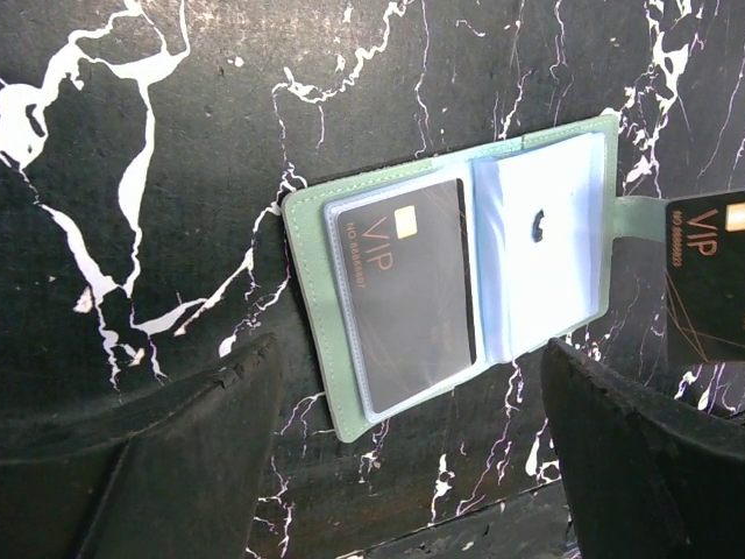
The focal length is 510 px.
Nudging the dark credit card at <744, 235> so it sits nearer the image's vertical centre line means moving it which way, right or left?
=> left
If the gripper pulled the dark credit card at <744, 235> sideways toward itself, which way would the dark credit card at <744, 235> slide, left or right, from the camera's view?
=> left
